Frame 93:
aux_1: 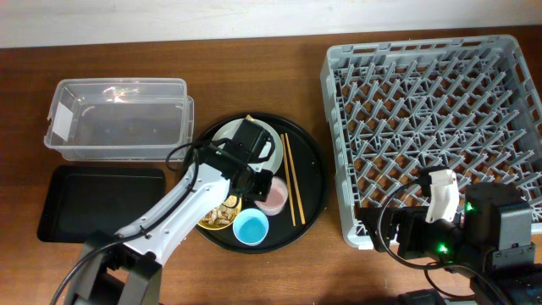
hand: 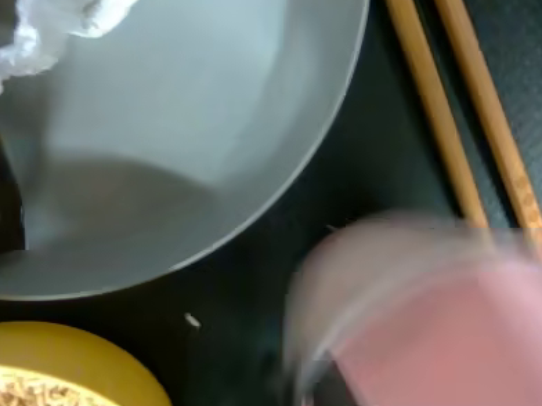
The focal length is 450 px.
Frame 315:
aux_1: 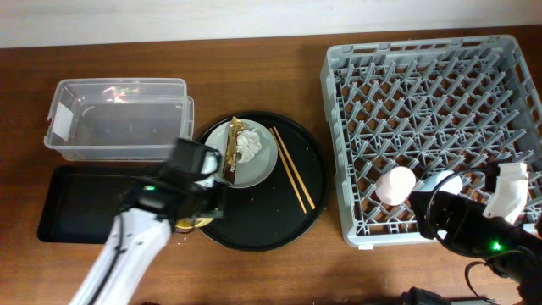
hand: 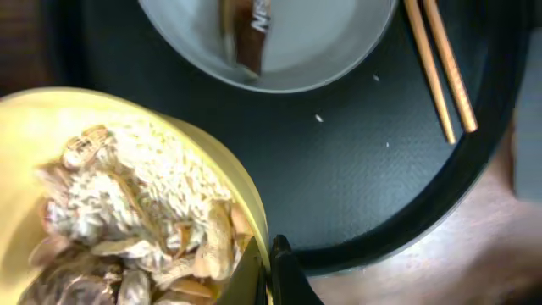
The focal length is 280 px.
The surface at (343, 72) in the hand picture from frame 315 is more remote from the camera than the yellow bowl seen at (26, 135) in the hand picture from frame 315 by 0.099 m.
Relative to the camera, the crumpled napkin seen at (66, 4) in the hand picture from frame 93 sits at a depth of 0.121 m.
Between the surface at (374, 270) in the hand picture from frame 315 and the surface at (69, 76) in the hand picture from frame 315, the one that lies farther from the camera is the surface at (374, 270) in the hand picture from frame 315.
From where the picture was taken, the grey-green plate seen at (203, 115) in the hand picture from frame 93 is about 0.150 m away.
